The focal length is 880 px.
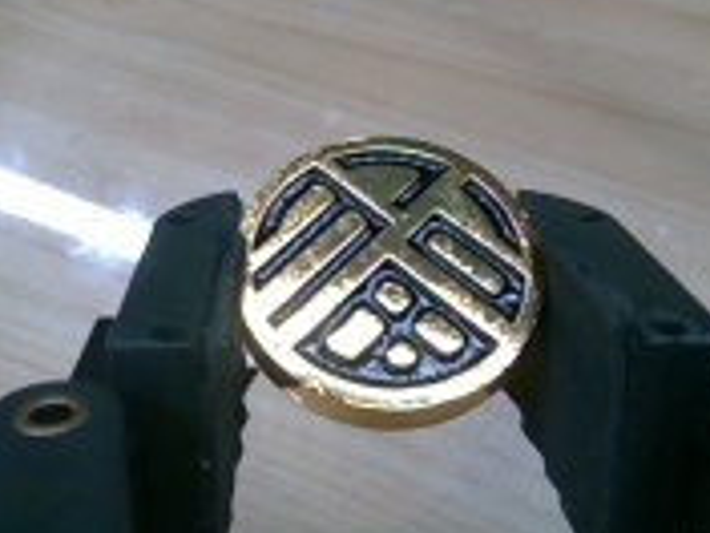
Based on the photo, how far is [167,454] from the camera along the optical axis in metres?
0.07

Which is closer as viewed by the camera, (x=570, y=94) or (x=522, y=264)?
(x=522, y=264)

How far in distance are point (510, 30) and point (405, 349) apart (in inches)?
5.73

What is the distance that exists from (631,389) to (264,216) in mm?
41

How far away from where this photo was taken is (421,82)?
203mm

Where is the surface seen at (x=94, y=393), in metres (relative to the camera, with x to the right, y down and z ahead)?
(-0.021, 0.010, 0.069)

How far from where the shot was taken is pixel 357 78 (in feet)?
0.67

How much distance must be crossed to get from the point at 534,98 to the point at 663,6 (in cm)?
4.6

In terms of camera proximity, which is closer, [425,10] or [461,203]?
[461,203]

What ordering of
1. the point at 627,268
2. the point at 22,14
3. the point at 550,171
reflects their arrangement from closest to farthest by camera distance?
the point at 627,268
the point at 550,171
the point at 22,14

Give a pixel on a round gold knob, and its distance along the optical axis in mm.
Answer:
[397,280], 89 mm

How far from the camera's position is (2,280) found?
176mm

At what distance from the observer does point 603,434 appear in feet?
0.25

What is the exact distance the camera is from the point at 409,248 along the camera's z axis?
0.298ft

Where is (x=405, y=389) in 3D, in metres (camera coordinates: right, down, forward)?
(0.005, 0.011, 0.084)

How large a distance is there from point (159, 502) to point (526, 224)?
1.80 inches

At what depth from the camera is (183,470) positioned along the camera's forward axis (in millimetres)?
72

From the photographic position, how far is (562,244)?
0.09 m
